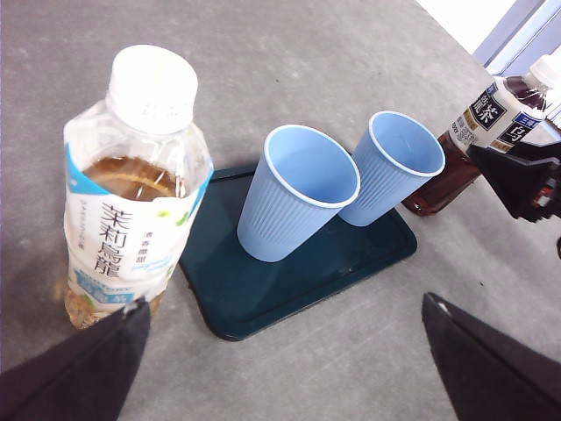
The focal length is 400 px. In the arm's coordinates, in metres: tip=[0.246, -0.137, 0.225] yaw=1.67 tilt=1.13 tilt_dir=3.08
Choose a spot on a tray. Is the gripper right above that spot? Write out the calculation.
Tray: pixel (263, 298)
Where the gripper would land: below the image
Error right in the image ≈ 0.045 m
Error up in the image ≈ 0.117 m
Image right, in the arm's axes = (cos(yaw), sin(yaw)) = (cos(1.67), sin(1.67)) = (-0.099, 0.995)
Image up, in the arm's axes = (-sin(yaw), cos(yaw)) = (-0.995, -0.099)
Move = error right × image right + error up × image up = 0.045 × (-0.099, 0.995) + 0.117 × (-0.995, -0.099) = (-0.121, 0.033) m
Target = tip + move = (0.246, -0.137) + (-0.121, 0.033) = (0.125, -0.104) m
Distance to move = √((-0.121)² + 0.033²) = 0.125 m
Lined up (within 0.02 m)? 0.125 ≥ 0.02, so no
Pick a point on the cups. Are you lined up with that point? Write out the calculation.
Cups: pixel (294, 193)
Where the gripper would land: below the image
Error right in the image ≈ 0.033 m
Error up in the image ≈ 0.139 m
Image right, in the arm's axes = (cos(yaw), sin(yaw)) = (cos(1.67), sin(1.67)) = (-0.099, 0.995)
Image up, in the arm's axes = (-sin(yaw), cos(yaw)) = (-0.995, -0.099)
Move = error right × image right + error up × image up = 0.033 × (-0.099, 0.995) + 0.139 × (-0.995, -0.099) = (-0.142, 0.019) m
Target = tip + move = (0.246, -0.137) + (-0.142, 0.019) = (0.104, -0.118) m
Distance to move = √((-0.142)² + 0.019²) = 0.143 m
Lined up (within 0.02 m)? 0.143 ≥ 0.02, so no
